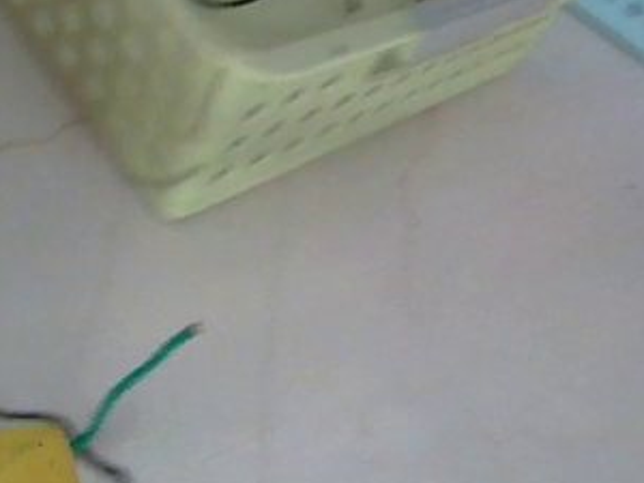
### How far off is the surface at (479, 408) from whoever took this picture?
Somewhere near 27.0cm.

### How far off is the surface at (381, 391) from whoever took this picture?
It's about 26.2cm away.

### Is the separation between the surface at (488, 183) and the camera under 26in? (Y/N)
Y

